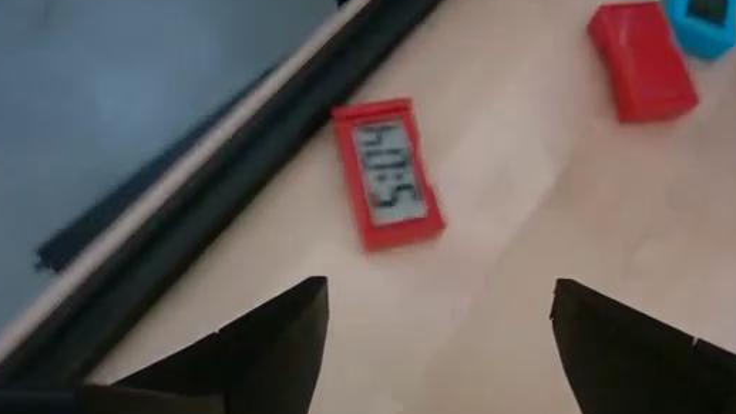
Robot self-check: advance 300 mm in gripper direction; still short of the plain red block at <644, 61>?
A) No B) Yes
A
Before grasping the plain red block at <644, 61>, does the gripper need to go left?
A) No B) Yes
A
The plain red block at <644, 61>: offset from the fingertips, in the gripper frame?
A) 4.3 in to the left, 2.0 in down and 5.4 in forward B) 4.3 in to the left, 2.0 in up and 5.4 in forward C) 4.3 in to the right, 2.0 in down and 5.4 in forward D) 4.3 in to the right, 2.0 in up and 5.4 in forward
D
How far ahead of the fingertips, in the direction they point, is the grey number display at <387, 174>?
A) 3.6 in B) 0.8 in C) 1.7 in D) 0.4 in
A
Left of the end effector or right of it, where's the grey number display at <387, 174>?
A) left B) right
A
